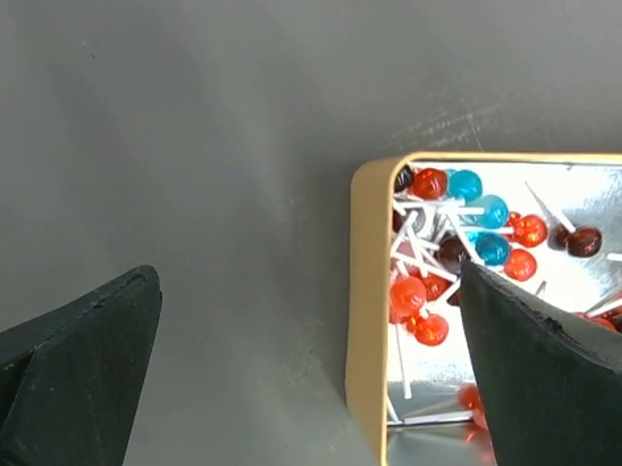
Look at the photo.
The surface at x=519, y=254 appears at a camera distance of 21.6 cm.
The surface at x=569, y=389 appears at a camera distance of 8.7 cm.
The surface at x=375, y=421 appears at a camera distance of 18.5 cm.
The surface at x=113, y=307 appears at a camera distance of 11.6 cm.
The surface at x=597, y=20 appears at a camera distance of 22.4 cm.
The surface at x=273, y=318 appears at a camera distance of 21.5 cm.
